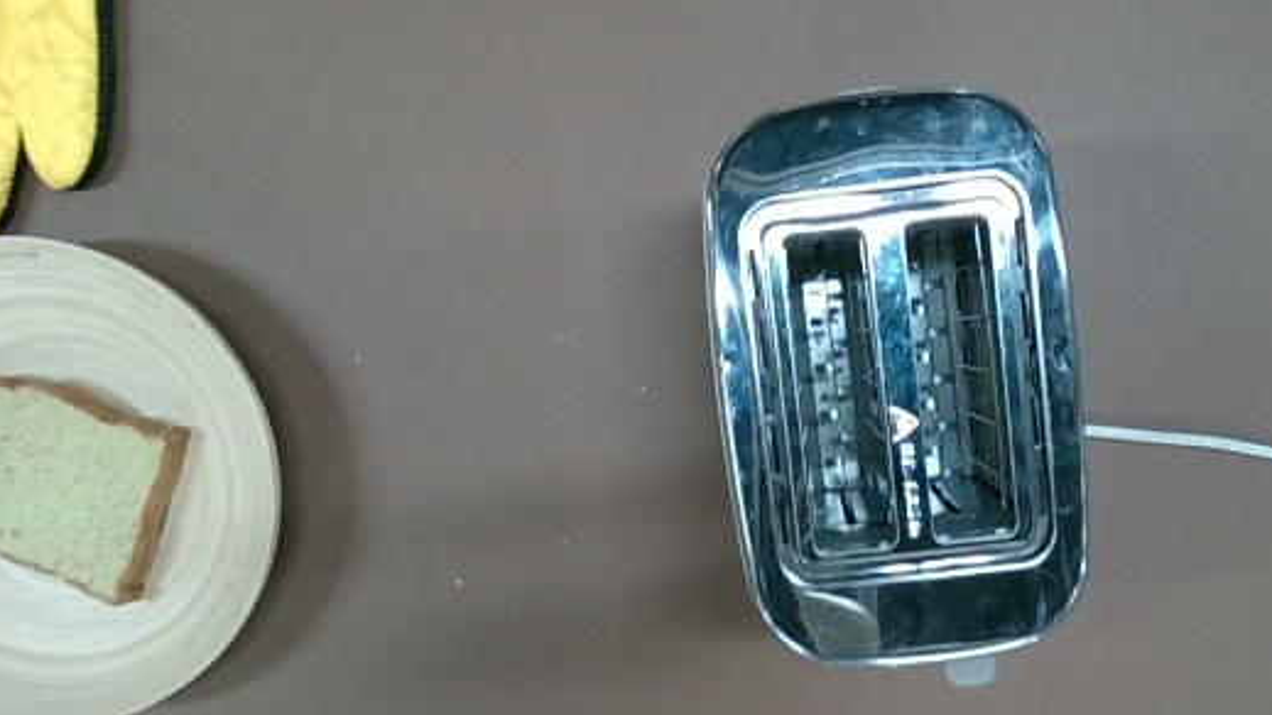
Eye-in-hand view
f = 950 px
> To pick up the toaster, how wide is it across? Use a full sentence.
From the image, the width of the toaster is estimated at 15.5 cm.
> How long is the toaster, as best you can tell? Use a full sentence.
The span of the toaster along its longest direction is 24.9 cm.
> Could you estimate how far the toaster is from the camera? Use a full sentence.
The toaster lies at roughly 41.2 cm from the camera.
> how far is it the toaster at 888,285 to the plate at 64,662
Use a full sentence.
distance from the toaster at 888,285 to the plate at 64,662 is roughly 57.9 cm
